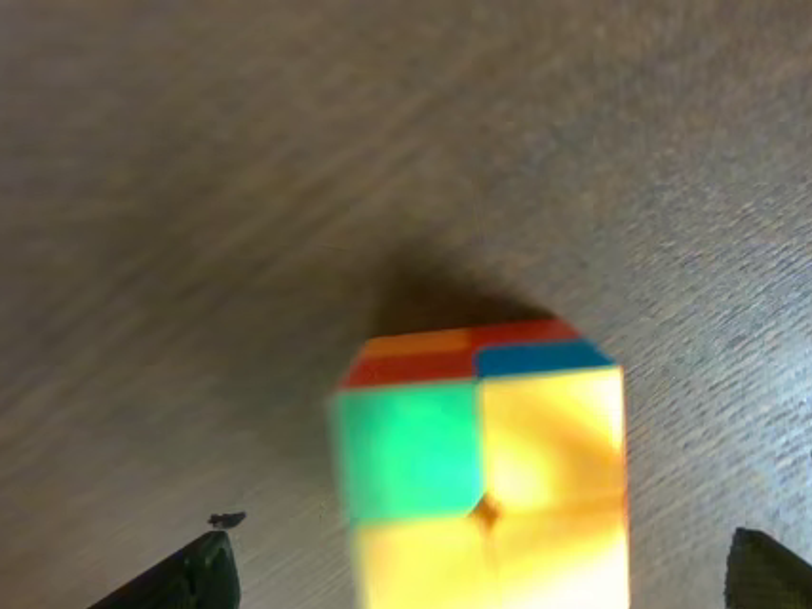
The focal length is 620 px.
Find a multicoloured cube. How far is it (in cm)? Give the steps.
Location: (478, 412)
Edge pixels: (344, 495), (624, 468)
Apparent size = sqrt((624 - 344)^2 + (495 - 468)^2) = 281 px
Real size: about 4.9 cm
Depth = focal length * real size / apparent size = 620 * 4.9 / 281 = 10.8 cm
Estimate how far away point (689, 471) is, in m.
0.16
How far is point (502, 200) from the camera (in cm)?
14.7
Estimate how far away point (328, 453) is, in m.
0.16
